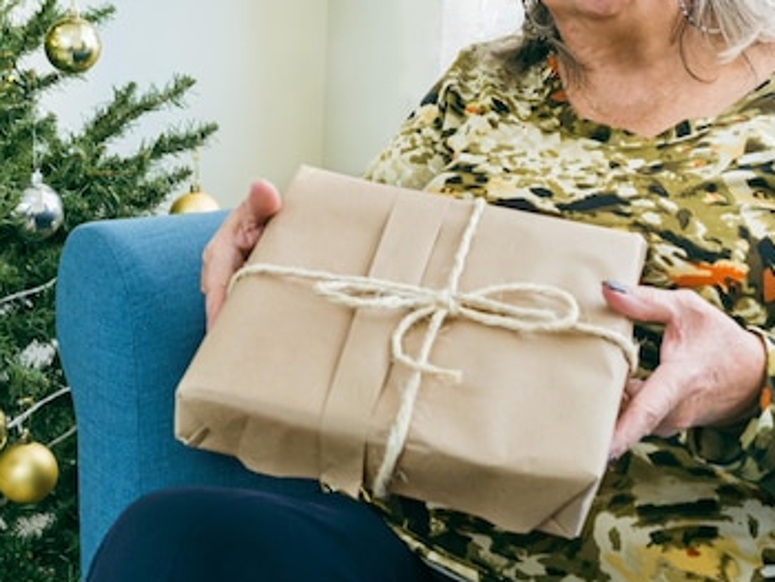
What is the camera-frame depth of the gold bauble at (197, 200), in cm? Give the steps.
Opposite edges: (169, 209), (220, 206)
Physical span across the line of sight ≈ 6.4 cm
Apparent span = √((220 − 169)² + (209 − 206)²) = 51 px
Focal length ≈ 1580 px
Distance from the camera = focal length × physical span ÷ apparent span = 1580 × 6.4 ÷ 51 = 198.3 cm
